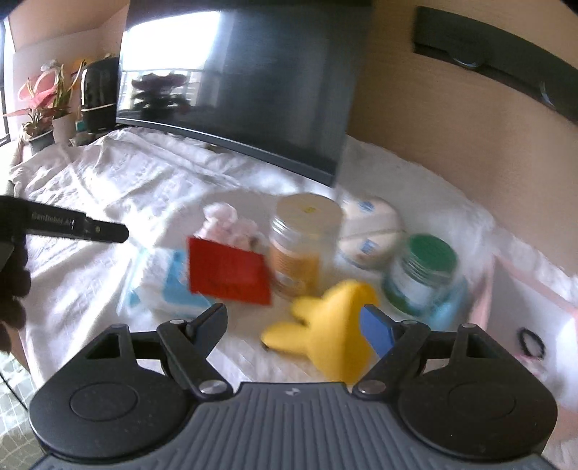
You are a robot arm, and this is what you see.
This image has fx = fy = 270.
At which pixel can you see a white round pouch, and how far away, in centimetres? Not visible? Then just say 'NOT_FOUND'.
column 370, row 231, 33.3 cm
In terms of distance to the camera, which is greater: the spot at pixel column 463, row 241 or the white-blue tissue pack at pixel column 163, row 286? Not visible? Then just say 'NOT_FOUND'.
spot at pixel column 463, row 241
